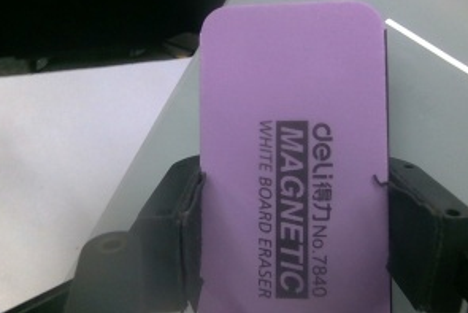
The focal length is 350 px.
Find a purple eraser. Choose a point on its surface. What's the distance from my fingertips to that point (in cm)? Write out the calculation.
Where the fingertips would meet: at (286, 186), depth ≈ 11.2 cm
Purple eraser: at (294, 297), depth ≈ 8.9 cm
Forward = object depth − fingertip depth = 8.9 − 11.2 = -2.3 cm
Right of the fingertips ≈ 0.0 cm
Down from the fingertips ≈ 2.7 cm
Distance = √(forward² + right² + down²) = √((-2.3)² + 0.0² + 2.7²) = 3.5 cm
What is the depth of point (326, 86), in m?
0.089
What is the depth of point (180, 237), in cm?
7.2
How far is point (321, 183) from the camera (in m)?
0.089
